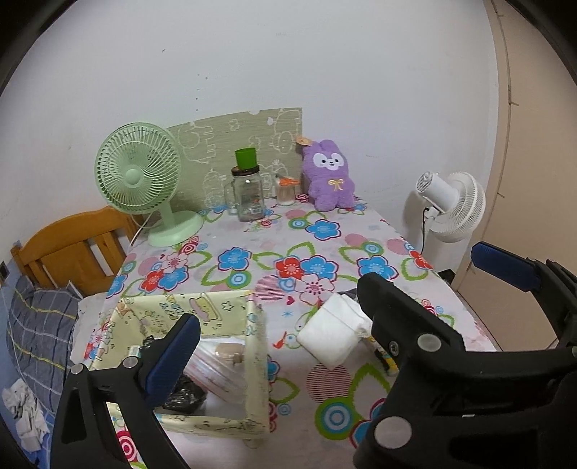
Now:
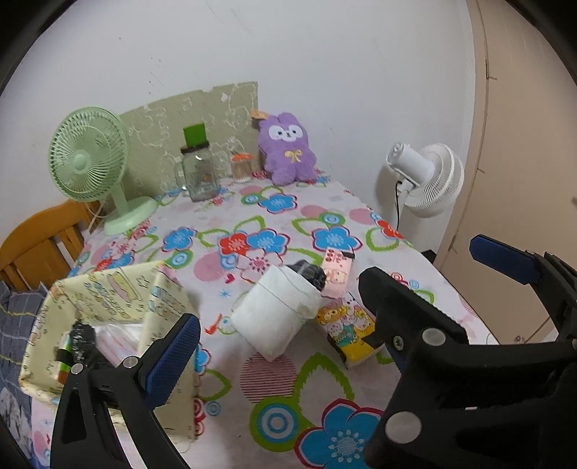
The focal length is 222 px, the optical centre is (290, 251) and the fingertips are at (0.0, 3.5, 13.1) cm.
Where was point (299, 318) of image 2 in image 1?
[357, 336]
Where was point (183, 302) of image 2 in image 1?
[262, 323]
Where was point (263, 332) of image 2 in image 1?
[328, 347]
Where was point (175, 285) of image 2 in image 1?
[259, 309]
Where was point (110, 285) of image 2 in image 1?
[190, 306]
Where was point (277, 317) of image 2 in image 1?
[339, 336]
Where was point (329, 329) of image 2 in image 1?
[377, 345]
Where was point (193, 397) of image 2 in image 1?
[267, 401]
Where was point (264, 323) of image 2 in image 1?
[329, 340]
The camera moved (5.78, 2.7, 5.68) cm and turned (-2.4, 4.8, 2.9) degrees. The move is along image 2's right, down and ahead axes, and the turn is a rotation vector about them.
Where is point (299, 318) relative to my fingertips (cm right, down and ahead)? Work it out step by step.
In image 1: (357, 336)
Lens distortion: too large to triangulate
Depth: about 20.6 cm
Right of the camera = (x - centre x) * depth / focal length = (299 - 290) * 20.6 / 222 = 0.8 cm
Down from the camera = (y - centre y) * depth / focal length = (318 - 251) * 20.6 / 222 = 6.2 cm
From the fingertips = (right, down, depth) - fingertips = (0.8, 6.2, 20.6) - (0.0, 3.5, 13.1) = (0.8, 2.7, 7.5) cm
Between the fingers? no
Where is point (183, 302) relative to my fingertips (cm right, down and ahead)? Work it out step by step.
In image 1: (262, 323)
Lens distortion: too large to triangulate
Depth: about 20.8 cm
Right of the camera: about -11.1 cm
Down from the camera: about 5.3 cm
From the fingertips = (right, down, depth) - fingertips = (-11.1, 5.3, 20.8) - (0.0, 3.5, 13.1) = (-11.1, 1.8, 7.7) cm
Between the fingers? no
